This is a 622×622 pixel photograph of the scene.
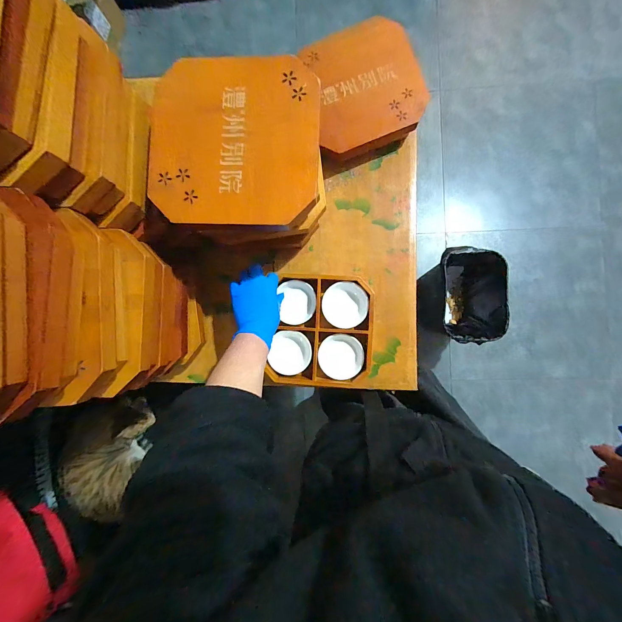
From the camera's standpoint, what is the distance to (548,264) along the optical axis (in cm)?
124.7

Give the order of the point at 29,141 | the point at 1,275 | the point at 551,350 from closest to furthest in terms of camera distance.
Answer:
the point at 1,275 → the point at 29,141 → the point at 551,350

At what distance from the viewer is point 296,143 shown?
389 mm

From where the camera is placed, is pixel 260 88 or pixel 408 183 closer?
pixel 260 88

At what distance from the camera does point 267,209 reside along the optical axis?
39.0 centimetres

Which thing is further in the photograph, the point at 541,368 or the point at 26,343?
the point at 541,368

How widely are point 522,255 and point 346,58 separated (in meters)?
1.078

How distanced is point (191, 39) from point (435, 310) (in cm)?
172.5

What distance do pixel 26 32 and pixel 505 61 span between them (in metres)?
1.848

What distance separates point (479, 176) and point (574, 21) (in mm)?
790

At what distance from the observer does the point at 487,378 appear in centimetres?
124.5

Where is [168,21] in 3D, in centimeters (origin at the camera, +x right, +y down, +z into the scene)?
(-67.5, -137.1, 141.8)

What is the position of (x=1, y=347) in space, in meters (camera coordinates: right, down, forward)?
(-0.261, 0.031, 0.253)

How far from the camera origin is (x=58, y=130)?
0.300 m

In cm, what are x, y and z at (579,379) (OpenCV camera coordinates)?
(111.2, 28.2, 124.1)

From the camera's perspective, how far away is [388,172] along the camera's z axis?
2.032 feet

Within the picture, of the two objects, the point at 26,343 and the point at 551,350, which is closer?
the point at 26,343

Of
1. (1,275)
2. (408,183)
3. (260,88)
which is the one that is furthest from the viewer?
(408,183)

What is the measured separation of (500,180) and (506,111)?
12.18 inches

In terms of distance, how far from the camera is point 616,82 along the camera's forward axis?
1.333 m

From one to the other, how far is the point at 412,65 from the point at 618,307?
51.80 inches

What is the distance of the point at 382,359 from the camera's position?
60.2 cm

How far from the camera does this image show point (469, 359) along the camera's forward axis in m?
1.246
